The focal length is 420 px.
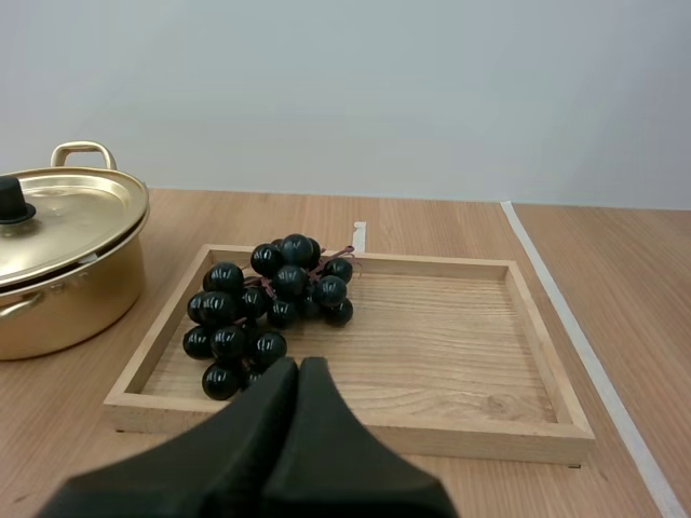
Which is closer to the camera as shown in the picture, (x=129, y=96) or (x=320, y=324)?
(x=320, y=324)

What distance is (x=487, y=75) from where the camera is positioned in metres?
0.394

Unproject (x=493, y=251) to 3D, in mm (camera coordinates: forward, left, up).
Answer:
(391, -136, 10)

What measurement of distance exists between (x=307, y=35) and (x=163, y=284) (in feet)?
0.846

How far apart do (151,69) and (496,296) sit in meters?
0.387

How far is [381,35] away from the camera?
0.379 meters

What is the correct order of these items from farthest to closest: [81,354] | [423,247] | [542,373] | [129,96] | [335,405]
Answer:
[129,96] → [423,247] → [81,354] → [542,373] → [335,405]

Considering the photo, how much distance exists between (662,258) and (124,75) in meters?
0.549

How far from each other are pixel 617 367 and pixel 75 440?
0.338 m

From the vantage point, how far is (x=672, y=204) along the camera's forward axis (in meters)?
0.462

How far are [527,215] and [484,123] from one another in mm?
109

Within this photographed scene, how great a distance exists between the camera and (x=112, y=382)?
263mm

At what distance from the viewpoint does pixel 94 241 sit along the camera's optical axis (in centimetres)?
26.2

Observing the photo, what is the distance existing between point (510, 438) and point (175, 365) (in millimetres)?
202

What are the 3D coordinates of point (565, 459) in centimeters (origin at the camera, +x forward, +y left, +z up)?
(22.1, -11.6, -10.5)

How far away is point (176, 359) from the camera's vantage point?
26.9 cm

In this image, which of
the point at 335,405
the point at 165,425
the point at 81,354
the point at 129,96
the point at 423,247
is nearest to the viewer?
the point at 335,405

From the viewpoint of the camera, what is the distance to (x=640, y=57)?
1.240 feet

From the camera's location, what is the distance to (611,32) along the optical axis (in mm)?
367

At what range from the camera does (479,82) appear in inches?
15.67

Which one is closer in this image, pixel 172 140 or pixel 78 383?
pixel 78 383

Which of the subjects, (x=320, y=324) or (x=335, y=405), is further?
(x=320, y=324)

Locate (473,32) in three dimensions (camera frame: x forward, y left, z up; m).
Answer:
(0.373, -0.113, 0.207)
